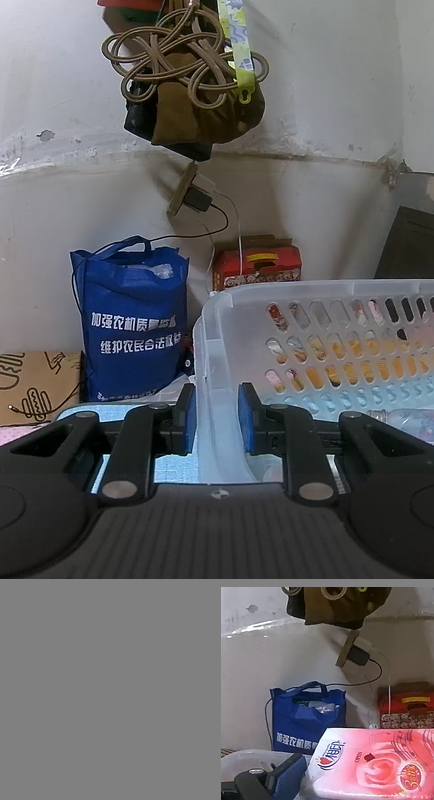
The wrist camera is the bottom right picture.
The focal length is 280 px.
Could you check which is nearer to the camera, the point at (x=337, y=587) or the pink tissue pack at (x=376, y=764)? Pretty sure it's the pink tissue pack at (x=376, y=764).
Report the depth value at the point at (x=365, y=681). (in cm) 95.3 cm.
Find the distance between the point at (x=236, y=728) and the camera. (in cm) 103.0 cm, roughly.
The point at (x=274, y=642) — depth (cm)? Roughly 92.3 cm from the viewpoint.
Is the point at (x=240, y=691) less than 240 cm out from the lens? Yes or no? yes
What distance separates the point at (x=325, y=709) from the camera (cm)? Estimated at 85.9 cm.
